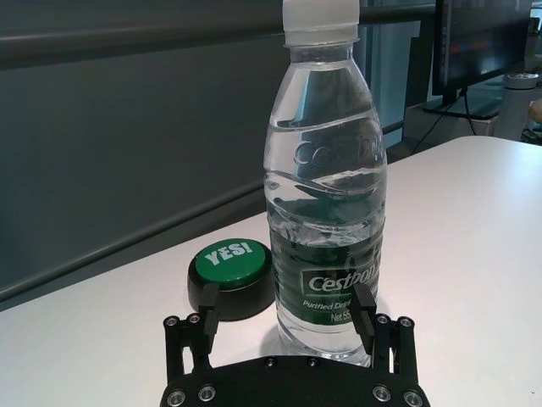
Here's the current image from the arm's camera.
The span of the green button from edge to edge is six centimetres.
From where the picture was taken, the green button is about twenty-nine centimetres away.
